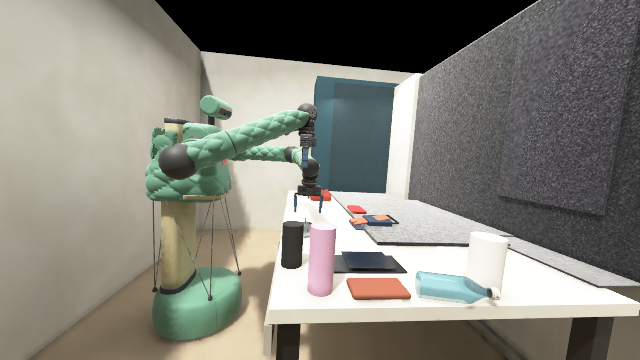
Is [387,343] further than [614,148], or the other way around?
[387,343]

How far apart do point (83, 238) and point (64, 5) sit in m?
1.34

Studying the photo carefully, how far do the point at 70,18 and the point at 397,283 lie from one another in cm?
213.2

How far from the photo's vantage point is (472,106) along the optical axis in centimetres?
153.3

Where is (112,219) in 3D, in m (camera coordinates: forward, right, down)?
(1.694, -1.509, 0.287)

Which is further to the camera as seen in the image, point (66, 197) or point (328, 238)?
point (66, 197)

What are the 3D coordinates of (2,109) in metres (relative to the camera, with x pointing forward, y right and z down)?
(1.031, -1.406, -0.312)

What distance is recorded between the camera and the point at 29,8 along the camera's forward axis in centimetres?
111.6

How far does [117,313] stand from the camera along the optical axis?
1540mm

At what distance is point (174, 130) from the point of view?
134.3 cm

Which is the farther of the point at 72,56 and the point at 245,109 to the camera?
the point at 245,109

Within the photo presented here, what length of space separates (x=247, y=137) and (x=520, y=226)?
1.37 meters

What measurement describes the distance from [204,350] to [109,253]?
1046 millimetres

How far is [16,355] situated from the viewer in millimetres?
1129

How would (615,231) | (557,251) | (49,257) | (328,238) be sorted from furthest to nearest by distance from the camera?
(49,257)
(557,251)
(615,231)
(328,238)

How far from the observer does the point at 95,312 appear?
5.043 feet

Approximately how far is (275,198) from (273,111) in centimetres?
122.8

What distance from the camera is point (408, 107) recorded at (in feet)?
7.64

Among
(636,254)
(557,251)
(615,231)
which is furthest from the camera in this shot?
(557,251)

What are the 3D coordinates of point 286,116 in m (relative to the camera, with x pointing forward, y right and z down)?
(0.878, -0.126, -0.239)

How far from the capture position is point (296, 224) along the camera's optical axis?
76.2 cm

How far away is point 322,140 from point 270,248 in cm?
140.3

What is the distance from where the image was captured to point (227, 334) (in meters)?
1.42
